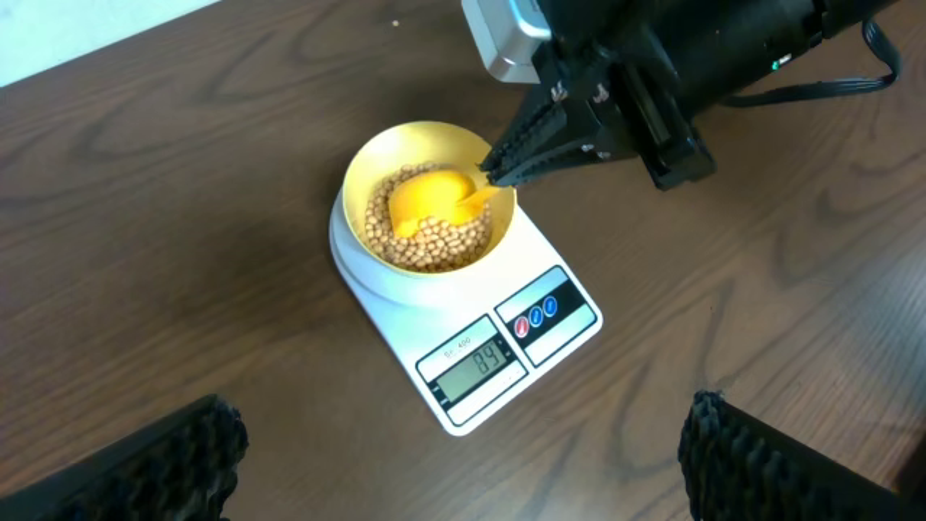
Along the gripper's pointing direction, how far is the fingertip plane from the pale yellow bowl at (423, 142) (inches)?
11.0 in.
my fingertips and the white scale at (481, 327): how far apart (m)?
0.260 m.
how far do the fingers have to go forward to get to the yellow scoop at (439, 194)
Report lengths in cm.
21.3 cm.
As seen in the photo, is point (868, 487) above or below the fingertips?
Below.
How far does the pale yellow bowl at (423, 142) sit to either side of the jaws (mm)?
Left by 32 mm.
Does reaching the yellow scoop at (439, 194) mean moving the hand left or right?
Left.
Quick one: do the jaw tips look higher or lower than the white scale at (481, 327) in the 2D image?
Lower.
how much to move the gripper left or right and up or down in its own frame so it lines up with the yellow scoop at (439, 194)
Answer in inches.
Left by 0.7 in; down by 0.8 in.
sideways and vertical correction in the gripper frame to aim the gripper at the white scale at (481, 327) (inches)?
Right by 0.4 in; down by 5.1 in.
